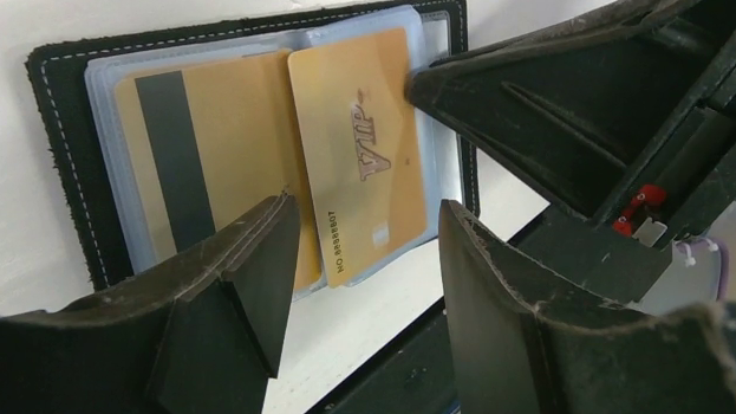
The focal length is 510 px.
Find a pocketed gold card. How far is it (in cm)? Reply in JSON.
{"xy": [349, 73], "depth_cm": 18.1}
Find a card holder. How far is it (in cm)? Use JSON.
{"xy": [57, 62], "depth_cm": 12.9}
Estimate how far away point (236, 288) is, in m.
0.09
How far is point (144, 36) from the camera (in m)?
0.14
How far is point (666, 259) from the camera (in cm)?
40.8
